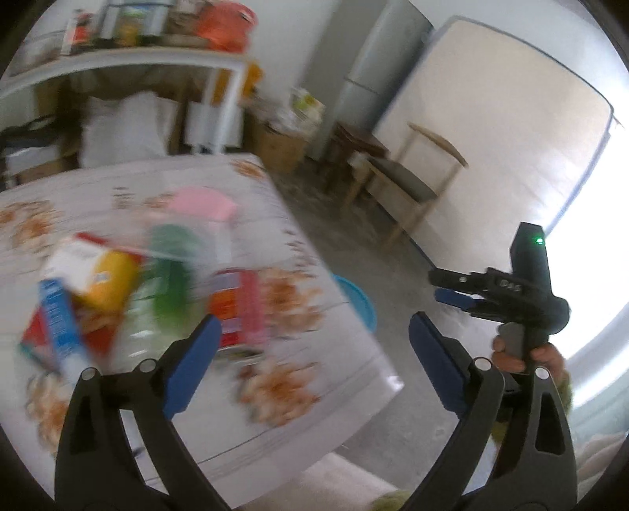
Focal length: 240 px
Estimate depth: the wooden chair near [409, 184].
120.8 centimetres
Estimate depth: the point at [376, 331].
96.5 centimetres
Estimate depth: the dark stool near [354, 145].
136.3 centimetres
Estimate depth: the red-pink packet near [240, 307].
22.9 centimetres
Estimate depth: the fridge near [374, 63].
136.1 centimetres
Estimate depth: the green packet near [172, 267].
22.5 centimetres
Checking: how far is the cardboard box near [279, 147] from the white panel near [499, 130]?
142.9 centimetres
